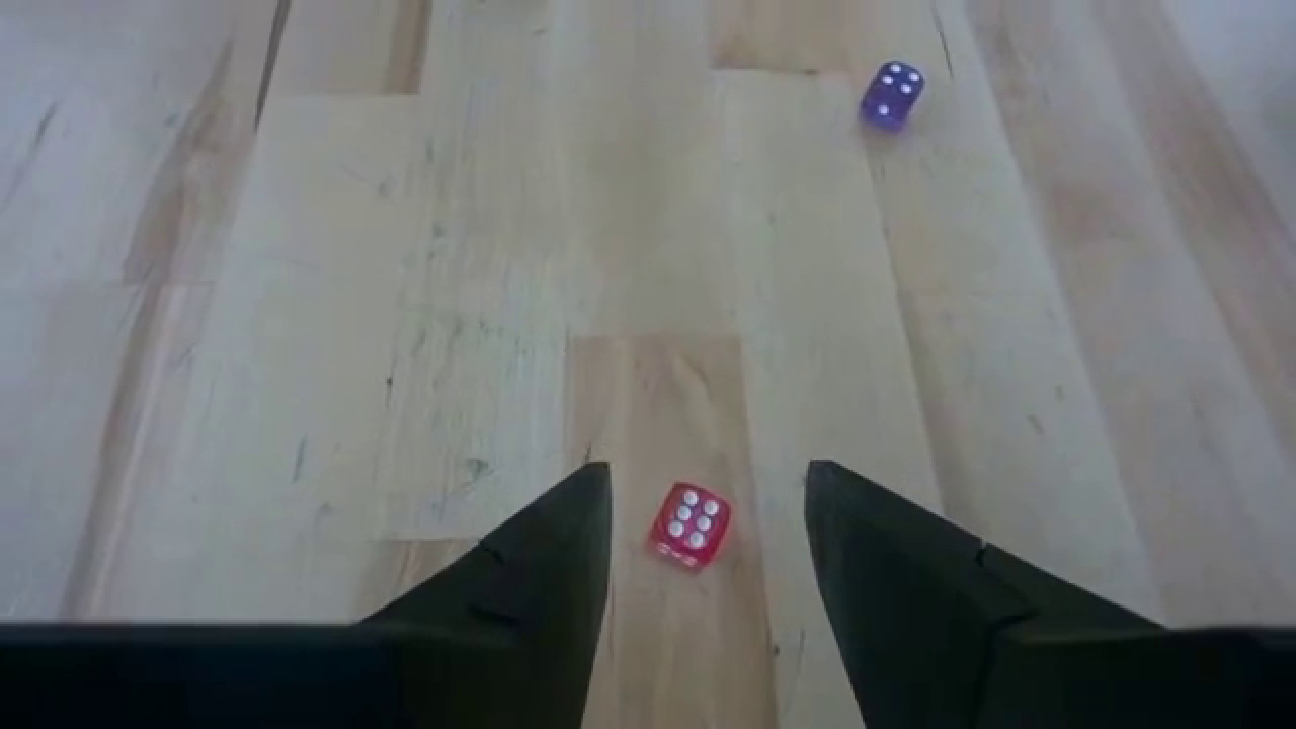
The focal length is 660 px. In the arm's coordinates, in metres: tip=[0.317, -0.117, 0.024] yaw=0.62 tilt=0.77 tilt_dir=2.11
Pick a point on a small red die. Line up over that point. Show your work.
Small red die: pixel (691, 525)
Spot straight below the gripper: (693, 517)
Gap right in the image ≈ 0.000 m
Gap up in the image ≈ -0.001 m
Image right, in the arm's axes = (cos(yaw), sin(yaw)) = (cos(0.62), sin(0.62)) = (0.814, 0.581)
Image up, in the arm's axes = (-sin(yaw), cos(yaw)) = (-0.581, 0.814)
Move = gap right × image right + gap up × image up = 0.000 × (0.814, 0.581) + (-0.001) × (-0.581, 0.814) = (0.001, -0.001) m
Target = tip + move = (0.317, -0.117) + (0.001, -0.001) = (0.318, -0.118) m
Length of the move = √(0.001² + (-0.001)²) = 0.001 m
Lined up already (within 0.02 m)? 0.001 < 0.02, so yes
